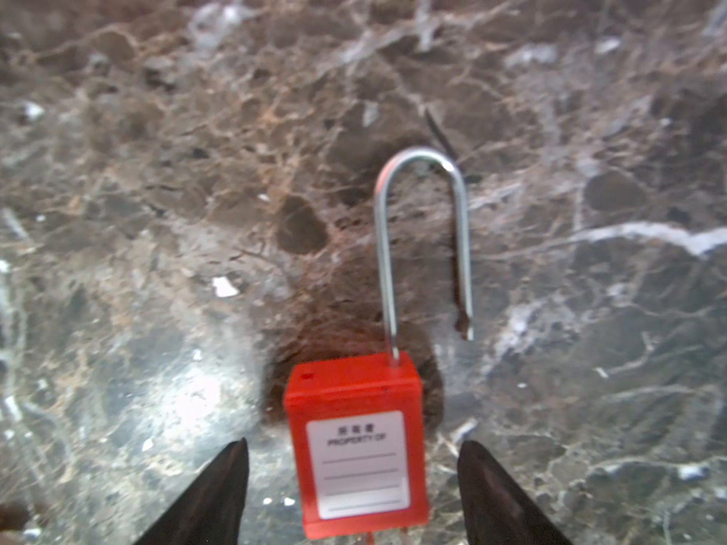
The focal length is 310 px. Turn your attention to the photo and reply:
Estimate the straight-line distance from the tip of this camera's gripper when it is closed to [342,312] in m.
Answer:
0.041

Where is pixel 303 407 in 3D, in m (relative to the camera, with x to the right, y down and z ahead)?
(-0.017, 0.036, 0.086)

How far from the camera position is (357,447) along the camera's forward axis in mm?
89

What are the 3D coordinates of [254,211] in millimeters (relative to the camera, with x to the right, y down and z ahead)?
(-33, -17, 92)

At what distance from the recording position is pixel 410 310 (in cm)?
10.2

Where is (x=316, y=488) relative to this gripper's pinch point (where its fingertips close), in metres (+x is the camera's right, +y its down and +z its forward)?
(-0.009, 0.008, -0.003)

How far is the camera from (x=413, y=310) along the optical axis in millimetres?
102

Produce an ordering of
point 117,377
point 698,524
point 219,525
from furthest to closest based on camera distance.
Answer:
point 698,524, point 117,377, point 219,525

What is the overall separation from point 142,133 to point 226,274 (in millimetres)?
44

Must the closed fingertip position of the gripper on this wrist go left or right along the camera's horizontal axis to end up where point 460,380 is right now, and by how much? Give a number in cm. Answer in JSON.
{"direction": "right", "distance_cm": 3.9}

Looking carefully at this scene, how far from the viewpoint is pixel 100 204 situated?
3.47 inches

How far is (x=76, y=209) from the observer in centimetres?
8.8

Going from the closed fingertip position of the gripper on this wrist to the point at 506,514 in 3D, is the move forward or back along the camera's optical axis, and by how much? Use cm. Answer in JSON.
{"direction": "back", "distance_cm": 2.6}

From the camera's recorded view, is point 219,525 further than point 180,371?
No

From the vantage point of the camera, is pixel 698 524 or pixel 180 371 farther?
pixel 698 524

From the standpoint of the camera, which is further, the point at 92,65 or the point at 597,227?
the point at 597,227

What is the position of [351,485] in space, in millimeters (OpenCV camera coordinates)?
(-4, 60, 90)

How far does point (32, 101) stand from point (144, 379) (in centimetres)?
8.1

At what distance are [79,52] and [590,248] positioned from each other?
0.523 feet

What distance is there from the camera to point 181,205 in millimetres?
90

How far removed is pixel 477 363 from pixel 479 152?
65 mm

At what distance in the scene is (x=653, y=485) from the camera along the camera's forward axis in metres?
0.123

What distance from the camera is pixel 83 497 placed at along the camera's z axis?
10.5 cm

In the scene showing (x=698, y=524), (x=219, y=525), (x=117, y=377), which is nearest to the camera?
(x=219, y=525)

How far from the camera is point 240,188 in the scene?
3.57 inches

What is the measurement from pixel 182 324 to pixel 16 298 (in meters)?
0.051

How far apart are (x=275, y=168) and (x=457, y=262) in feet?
0.206
